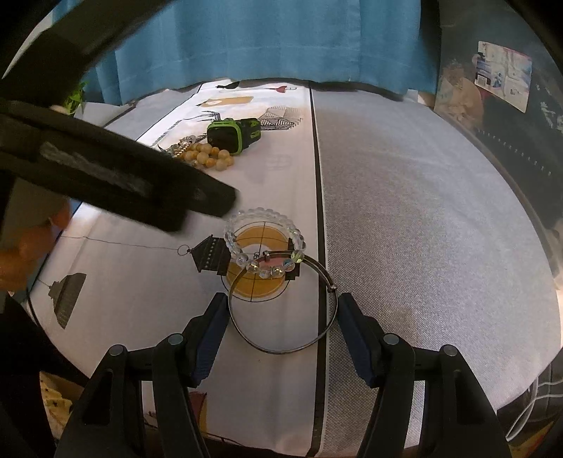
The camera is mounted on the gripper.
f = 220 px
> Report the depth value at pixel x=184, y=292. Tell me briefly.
In camera coordinates, pixel x=184, y=292 has a depth of 13.1 centimeters.
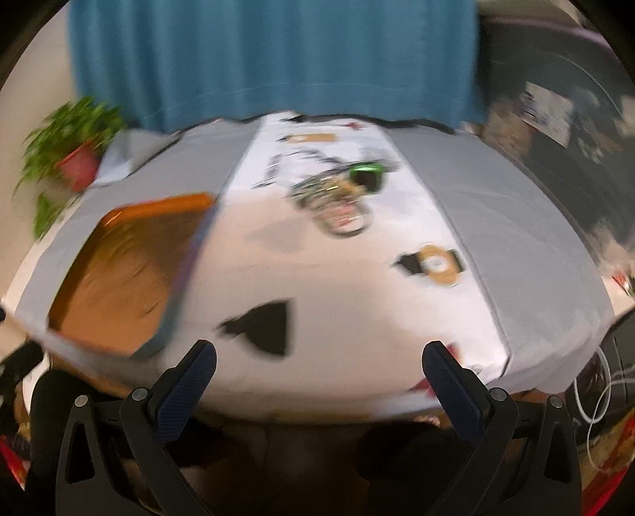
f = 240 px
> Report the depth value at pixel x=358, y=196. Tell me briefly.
In camera coordinates, pixel x=358, y=196 has a depth of 33.1 centimeters.
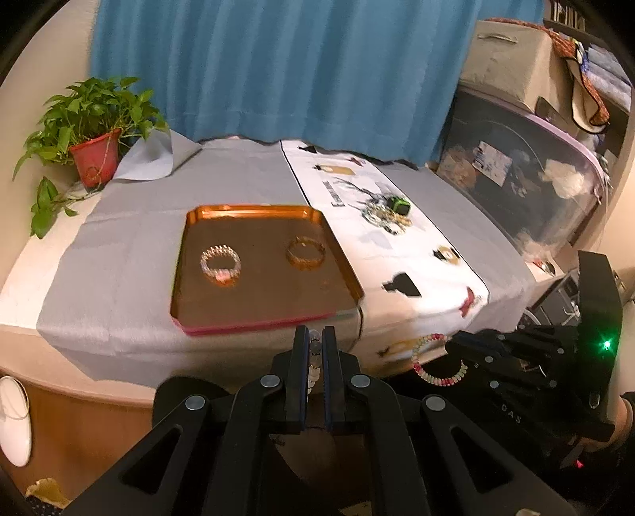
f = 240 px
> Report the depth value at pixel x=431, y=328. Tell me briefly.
In camera coordinates, pixel x=431, y=328 has a depth of 40.5 centimeters.
